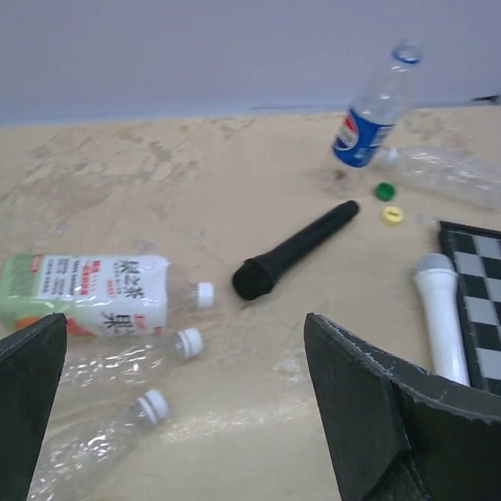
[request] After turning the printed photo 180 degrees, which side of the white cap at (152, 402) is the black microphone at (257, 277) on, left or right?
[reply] left
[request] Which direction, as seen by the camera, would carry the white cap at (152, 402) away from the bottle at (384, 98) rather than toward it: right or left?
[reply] left
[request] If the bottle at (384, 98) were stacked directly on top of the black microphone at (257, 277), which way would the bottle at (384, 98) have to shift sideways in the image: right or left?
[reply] left
